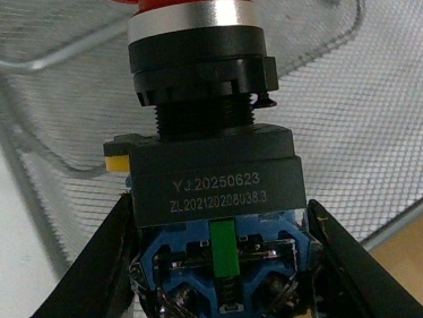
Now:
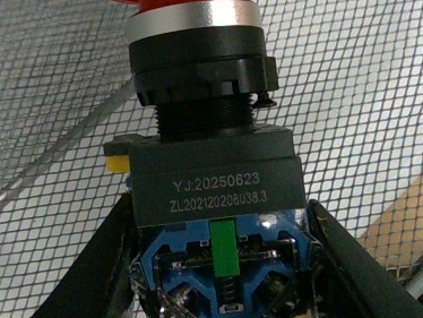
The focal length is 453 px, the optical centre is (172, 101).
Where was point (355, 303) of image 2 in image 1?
on the gripper
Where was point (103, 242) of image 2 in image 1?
on the gripper
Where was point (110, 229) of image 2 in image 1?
on the gripper
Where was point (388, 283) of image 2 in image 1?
on the gripper
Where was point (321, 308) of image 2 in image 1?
on the gripper
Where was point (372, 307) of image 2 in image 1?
on the gripper
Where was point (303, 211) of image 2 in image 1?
on the gripper
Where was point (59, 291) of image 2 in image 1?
on the gripper
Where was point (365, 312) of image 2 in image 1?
on the gripper
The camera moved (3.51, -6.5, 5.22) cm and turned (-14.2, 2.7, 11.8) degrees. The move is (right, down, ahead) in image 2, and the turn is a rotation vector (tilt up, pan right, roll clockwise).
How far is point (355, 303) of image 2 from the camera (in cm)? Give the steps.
In image 1: it moves with the camera, so can't triangulate
Depth by eye ≈ 7.2 cm
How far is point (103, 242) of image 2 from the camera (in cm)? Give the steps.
In image 1: it moves with the camera, so can't triangulate
Depth by eye ≈ 8.2 cm
